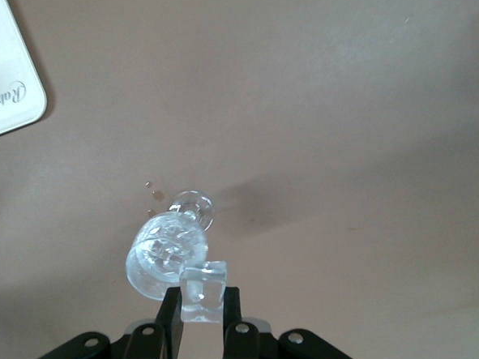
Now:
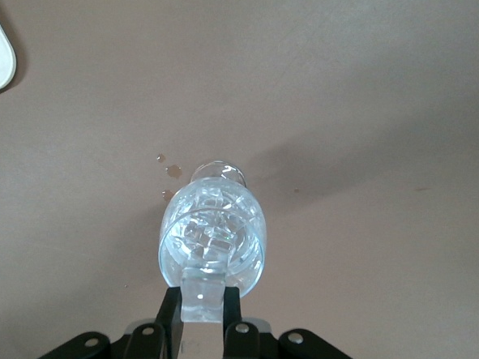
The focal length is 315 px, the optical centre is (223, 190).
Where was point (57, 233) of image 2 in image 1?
[64, 234]
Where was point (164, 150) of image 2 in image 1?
[152, 178]
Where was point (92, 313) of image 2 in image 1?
[85, 299]
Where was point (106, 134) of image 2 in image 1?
[108, 162]
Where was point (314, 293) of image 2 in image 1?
[262, 303]
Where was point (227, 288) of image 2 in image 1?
on the gripper
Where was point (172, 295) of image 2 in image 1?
on the gripper
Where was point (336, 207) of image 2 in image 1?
[284, 235]
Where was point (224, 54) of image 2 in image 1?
[203, 111]
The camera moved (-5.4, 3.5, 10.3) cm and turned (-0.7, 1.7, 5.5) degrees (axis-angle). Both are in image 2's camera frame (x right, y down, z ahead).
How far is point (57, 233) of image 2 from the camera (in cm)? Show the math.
In image 1: (64, 234)
Lens distortion: small
Corrected for the turn = (64, 234) rotated by (0.7, -1.7, -5.5) degrees = (57, 246)
Parallax in y = 246 - 233 = 13 px
Pixels from centre = 246 - 190 = 56 px
Depth = (focal length * move down - pixels from centre * move ahead) / parallax = (315 * 3.5 - 56 * 10.3) / 13 = (1102.5 - 576.8) / 13 = 525.7 / 13 = 40.4 cm
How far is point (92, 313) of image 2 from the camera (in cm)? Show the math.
In image 1: (85, 299)
Lens distortion: small
Corrected for the turn = (85, 299) rotated by (0.7, -1.7, -5.5) degrees = (85, 309)
Parallax in x = 85 - 92 = -7 px, too small to triangulate
Depth by eye: about 42.6 cm
